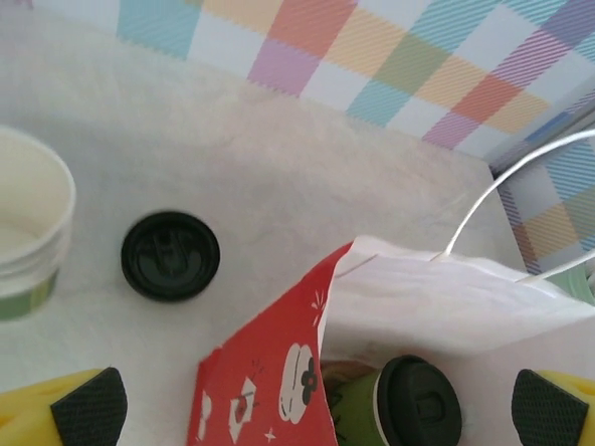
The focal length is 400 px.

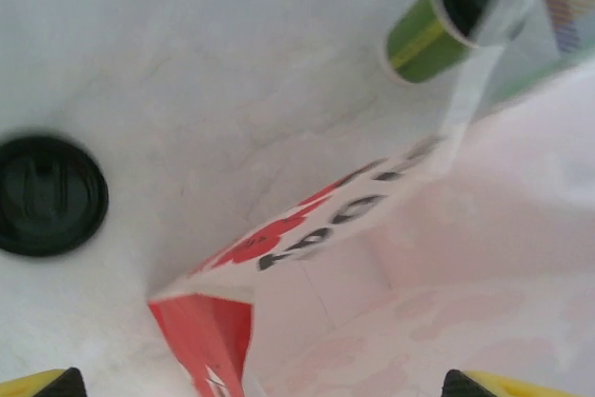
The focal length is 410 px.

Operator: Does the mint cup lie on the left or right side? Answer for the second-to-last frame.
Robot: left
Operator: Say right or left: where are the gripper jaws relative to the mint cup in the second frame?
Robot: left
